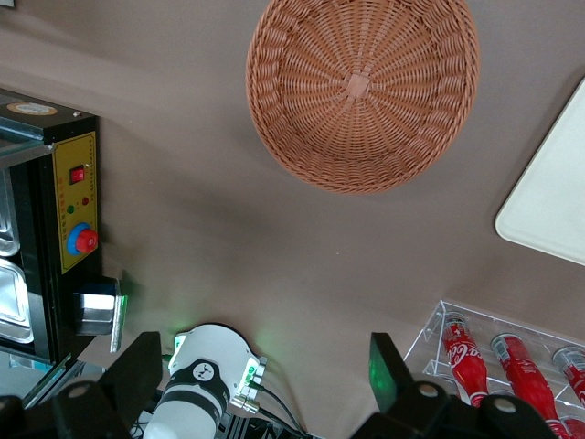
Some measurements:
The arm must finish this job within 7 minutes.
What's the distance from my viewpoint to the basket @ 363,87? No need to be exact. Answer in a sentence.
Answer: From where the picture was taken, the basket @ 363,87 is about 50cm away.
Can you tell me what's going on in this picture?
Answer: A round wicker basket, a clear bin of red bottles, a black machine with a yellow control panel and part of a white robot arm sit on or around a plain greyish surface, with dark gripper parts along the bottom edge.
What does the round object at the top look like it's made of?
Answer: Woven wicker or rattan
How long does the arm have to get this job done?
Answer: It has 7 minutes to finish.
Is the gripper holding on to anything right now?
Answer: No, nothing
